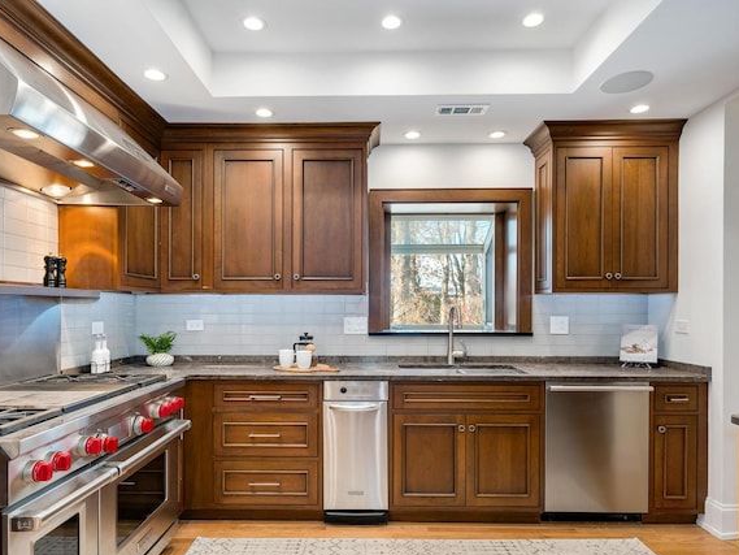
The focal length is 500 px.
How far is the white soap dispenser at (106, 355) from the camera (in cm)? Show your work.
Edge pixels: (105, 334), (107, 372)
Actual span ≈ 22.9 cm
Apparent span = √((107 − 105)² + (372 − 334)²) = 38 px
Distance = focal length × actual span / apparent span = 500 × 22.9 / 38 = 301.3 cm
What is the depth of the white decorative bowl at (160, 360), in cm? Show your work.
Edge pixels: (145, 361), (174, 358)
Actual span ≈ 19.7 cm
Apparent span = √((174 − 145)² + (361 − 358)²) = 29 px
Distance = focal length × actual span / apparent span = 500 × 19.7 / 29 = 339.7 cm
